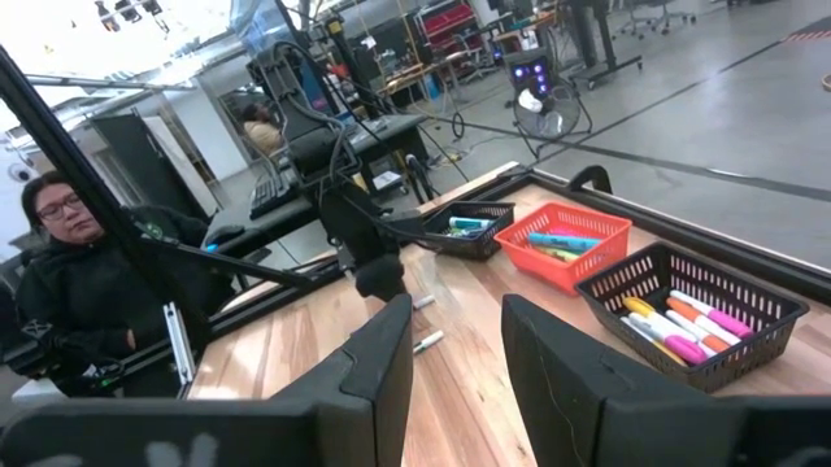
1. 30 cm forward along the gripper axis — would that still leave it short of the marker at (731,324)?
Nope.
2. Robot, how far forward along the gripper's axis is the black basket at (662,267) from your fingertips?
31.6 cm.
3. right of the claw: the black basket at (662,267)?
Yep.
4. Looking at the wrist feed, should the fingers be moved up or down to point at the marker at (731,324)?
Down.
